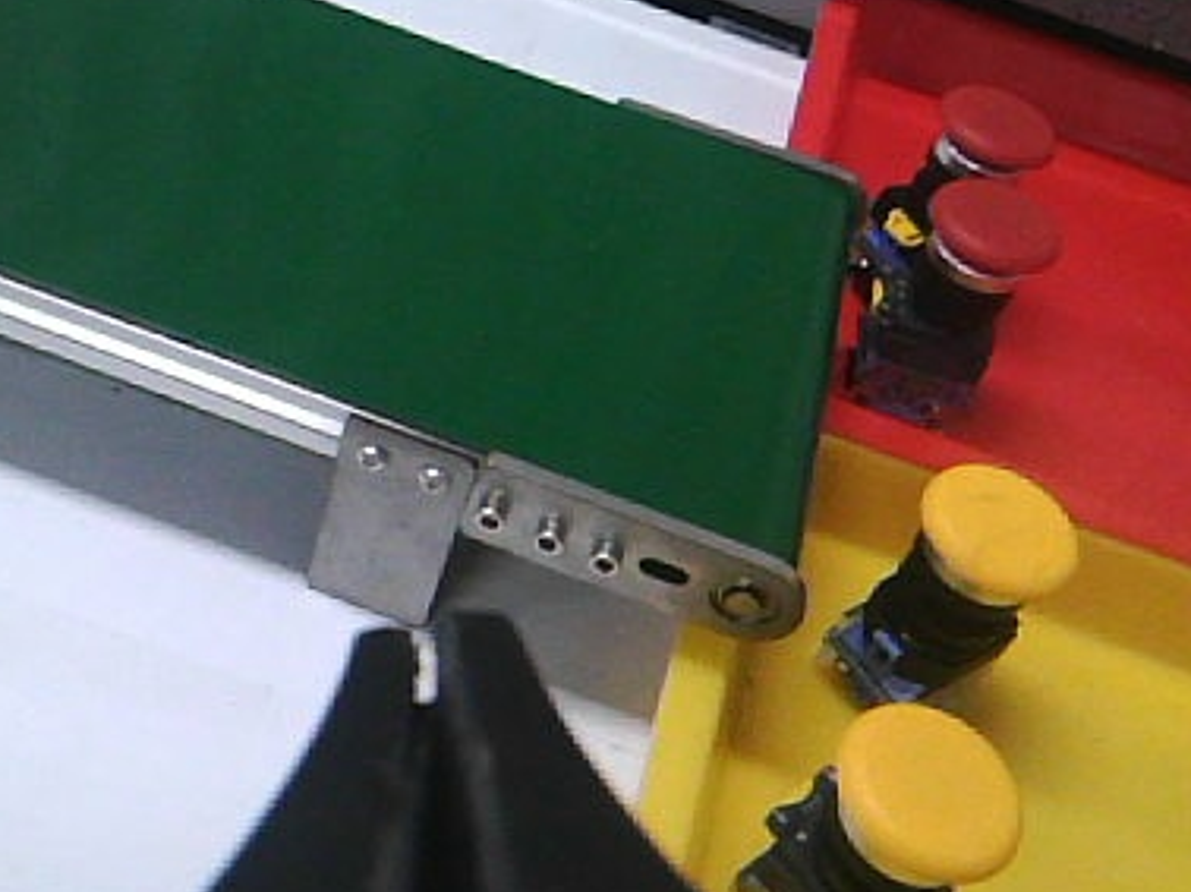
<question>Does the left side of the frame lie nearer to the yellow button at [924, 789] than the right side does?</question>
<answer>no</answer>
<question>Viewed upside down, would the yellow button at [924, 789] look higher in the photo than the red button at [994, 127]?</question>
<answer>yes</answer>
